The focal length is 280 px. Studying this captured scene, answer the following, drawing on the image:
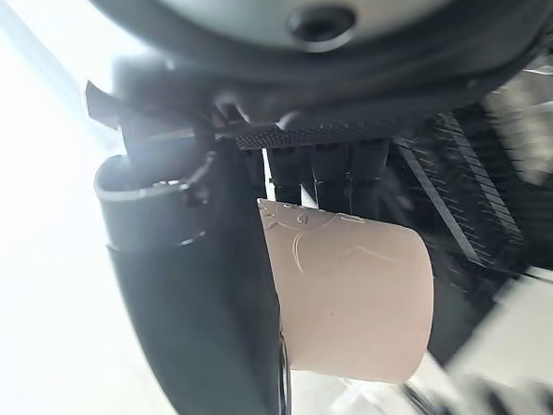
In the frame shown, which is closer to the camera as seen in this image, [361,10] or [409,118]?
[361,10]

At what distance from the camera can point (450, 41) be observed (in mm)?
46

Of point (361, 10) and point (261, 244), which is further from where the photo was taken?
point (261, 244)

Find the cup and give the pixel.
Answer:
(348, 294)

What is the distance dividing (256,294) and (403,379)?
0.271 ft

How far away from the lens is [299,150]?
0.447 ft

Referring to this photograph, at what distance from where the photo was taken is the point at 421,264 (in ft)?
0.375

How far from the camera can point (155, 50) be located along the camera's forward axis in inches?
1.80

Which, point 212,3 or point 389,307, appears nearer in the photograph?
point 212,3

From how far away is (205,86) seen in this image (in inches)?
1.94

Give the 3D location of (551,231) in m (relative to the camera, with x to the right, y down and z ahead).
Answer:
(0.445, 0.039, 0.443)

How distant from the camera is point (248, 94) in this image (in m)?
0.050

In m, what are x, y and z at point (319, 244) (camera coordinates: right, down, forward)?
(0.017, 0.014, 0.109)

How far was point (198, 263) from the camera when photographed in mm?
59

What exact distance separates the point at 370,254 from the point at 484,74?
0.070m

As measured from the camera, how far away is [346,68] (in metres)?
0.047

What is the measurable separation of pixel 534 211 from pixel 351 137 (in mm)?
515
